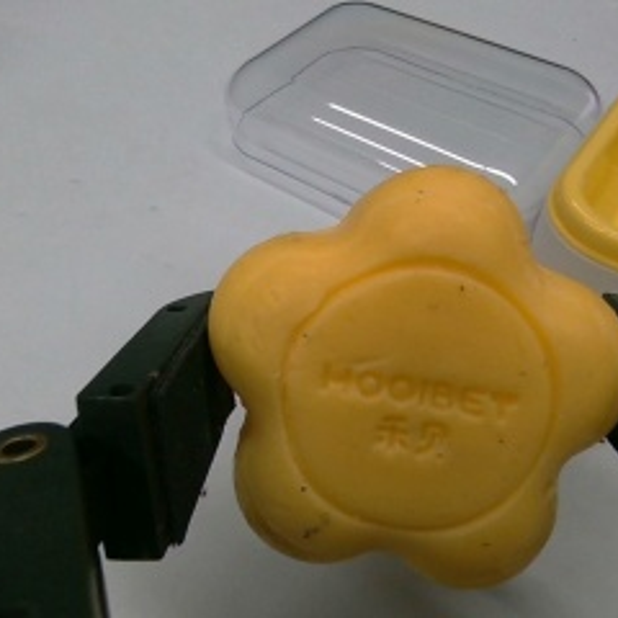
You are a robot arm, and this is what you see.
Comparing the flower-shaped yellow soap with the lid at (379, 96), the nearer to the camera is the flower-shaped yellow soap.
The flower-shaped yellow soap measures 5 cm across.
